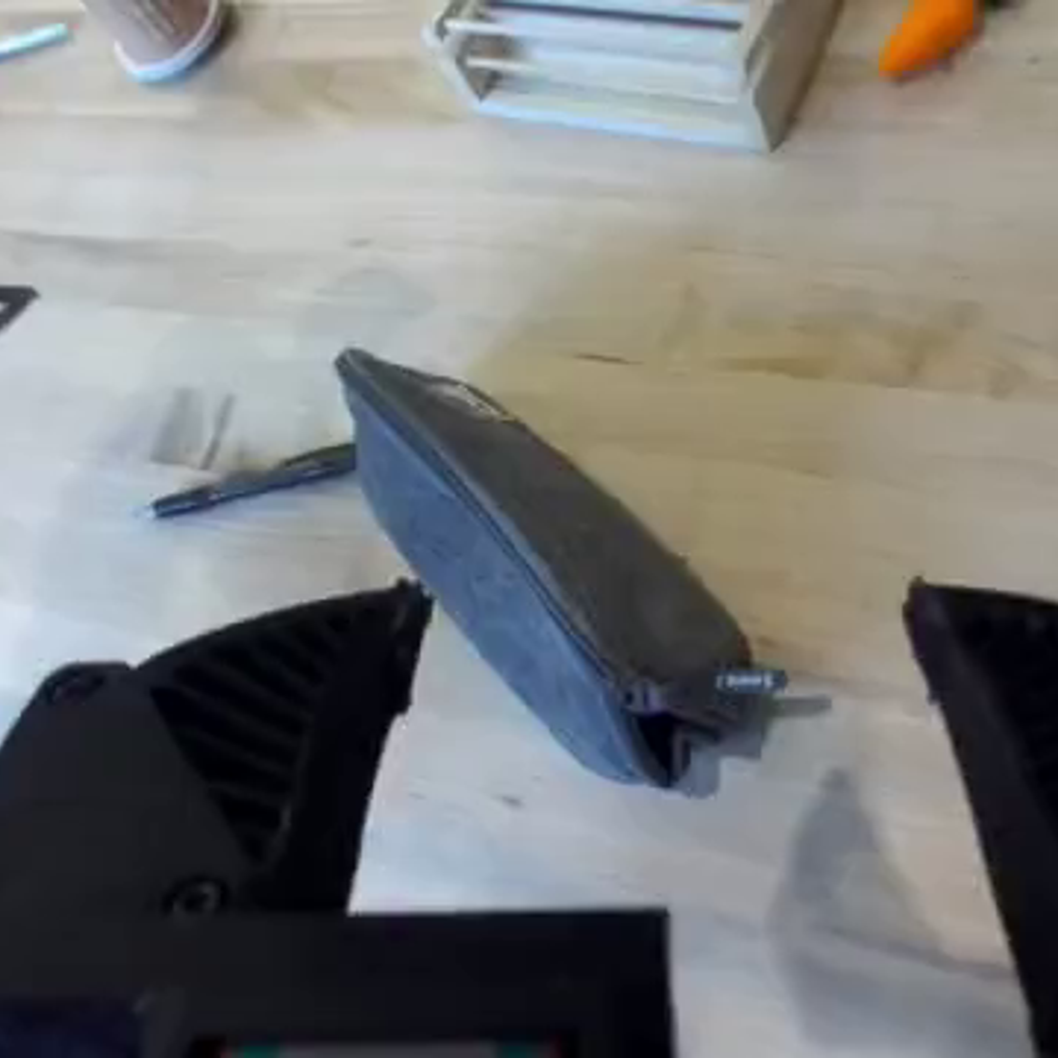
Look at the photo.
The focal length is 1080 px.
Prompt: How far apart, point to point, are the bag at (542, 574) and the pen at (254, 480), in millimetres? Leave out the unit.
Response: 244

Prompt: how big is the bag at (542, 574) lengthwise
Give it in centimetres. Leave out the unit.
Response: 23.1

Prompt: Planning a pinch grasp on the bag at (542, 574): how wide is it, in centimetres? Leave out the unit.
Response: 8.7

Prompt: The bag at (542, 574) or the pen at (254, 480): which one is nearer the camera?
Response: bag

